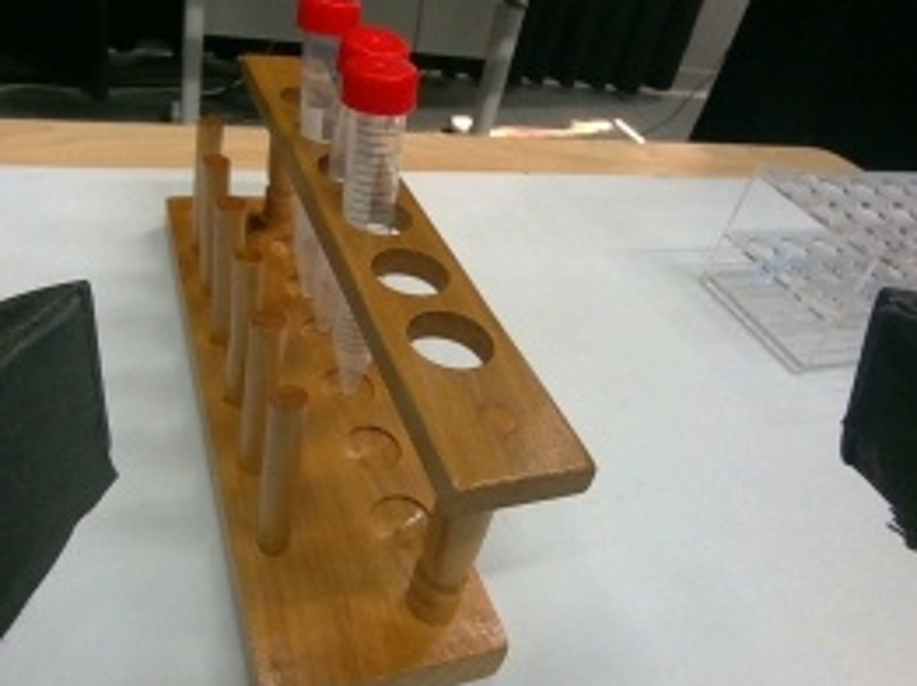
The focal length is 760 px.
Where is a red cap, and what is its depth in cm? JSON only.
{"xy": [379, 78], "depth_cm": 20.4}
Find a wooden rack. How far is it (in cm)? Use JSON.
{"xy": [362, 477], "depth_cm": 24.2}
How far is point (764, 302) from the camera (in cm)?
41.2
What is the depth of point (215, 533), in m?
0.233
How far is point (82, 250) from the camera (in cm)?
33.4
